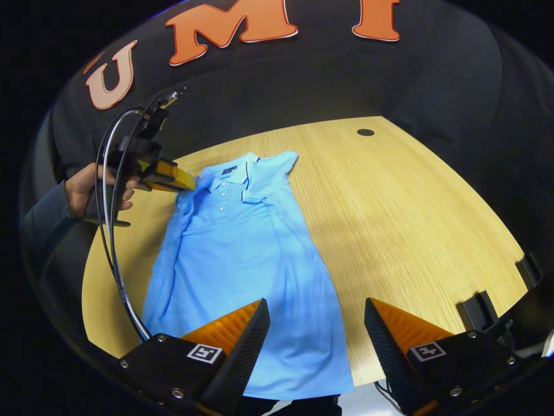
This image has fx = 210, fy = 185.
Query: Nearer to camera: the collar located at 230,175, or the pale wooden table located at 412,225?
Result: The pale wooden table.
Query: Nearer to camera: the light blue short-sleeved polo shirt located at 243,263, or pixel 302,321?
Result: Pixel 302,321.
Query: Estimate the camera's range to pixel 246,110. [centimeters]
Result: Roughly 54.3 centimeters.
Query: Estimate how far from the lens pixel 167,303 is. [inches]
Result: Roughly 10.0 inches.
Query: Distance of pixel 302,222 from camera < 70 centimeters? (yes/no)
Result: Yes.
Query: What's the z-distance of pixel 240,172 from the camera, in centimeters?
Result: Roughly 46.4 centimeters.
